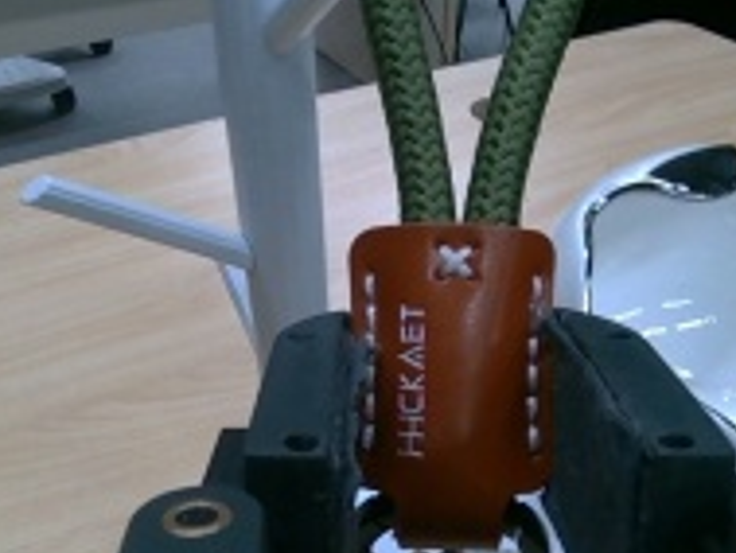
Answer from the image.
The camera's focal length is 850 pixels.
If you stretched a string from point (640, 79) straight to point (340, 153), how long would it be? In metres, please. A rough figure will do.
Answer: approximately 0.25 metres
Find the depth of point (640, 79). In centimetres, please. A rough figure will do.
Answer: approximately 63 centimetres
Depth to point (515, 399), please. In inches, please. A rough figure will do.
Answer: approximately 4 inches
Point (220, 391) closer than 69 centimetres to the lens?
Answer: yes
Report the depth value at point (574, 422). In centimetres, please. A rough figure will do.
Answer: approximately 9 centimetres
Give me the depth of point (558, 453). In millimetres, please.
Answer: approximately 102 millimetres
